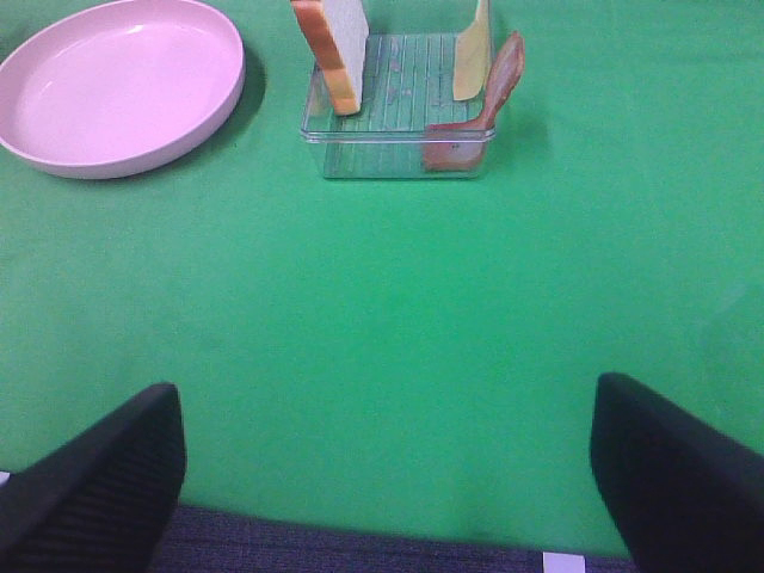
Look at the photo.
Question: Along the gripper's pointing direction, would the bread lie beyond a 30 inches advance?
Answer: No.

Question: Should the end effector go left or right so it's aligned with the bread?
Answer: Left.

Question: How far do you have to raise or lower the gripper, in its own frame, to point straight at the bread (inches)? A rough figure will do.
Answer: Up by 3 inches.

